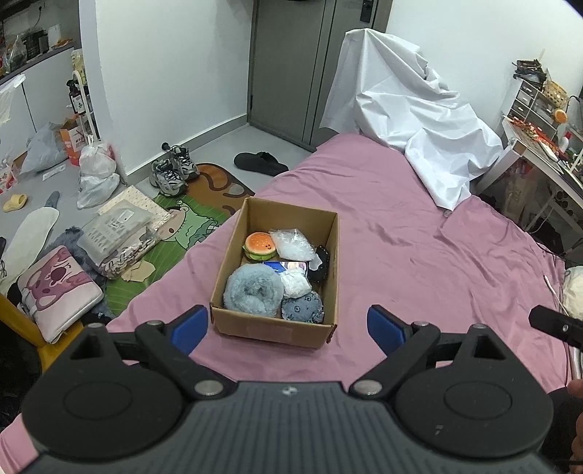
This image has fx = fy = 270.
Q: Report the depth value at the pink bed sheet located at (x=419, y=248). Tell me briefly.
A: That's 50.3 cm.
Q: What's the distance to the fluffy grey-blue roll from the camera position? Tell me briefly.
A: That's 34.6 cm.
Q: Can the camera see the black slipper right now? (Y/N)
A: Y.
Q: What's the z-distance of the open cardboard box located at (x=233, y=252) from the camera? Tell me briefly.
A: About 38.9 cm.
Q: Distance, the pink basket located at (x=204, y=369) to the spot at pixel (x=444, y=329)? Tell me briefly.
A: I can't find the pink basket in this picture.
